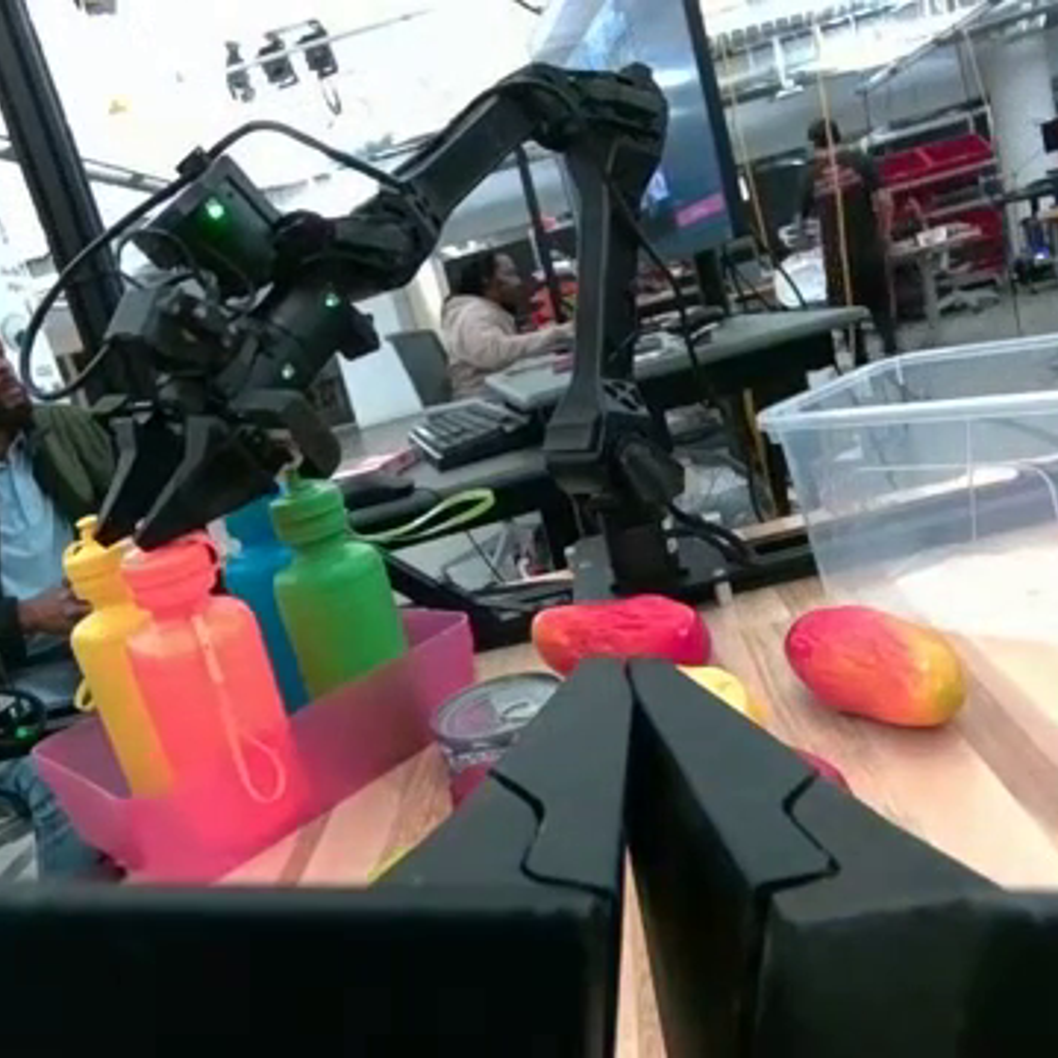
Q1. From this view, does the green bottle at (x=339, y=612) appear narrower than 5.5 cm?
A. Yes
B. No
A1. B

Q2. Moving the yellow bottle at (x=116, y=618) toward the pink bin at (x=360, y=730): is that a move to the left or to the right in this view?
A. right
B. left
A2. A

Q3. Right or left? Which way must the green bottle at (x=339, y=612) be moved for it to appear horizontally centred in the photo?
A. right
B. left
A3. A

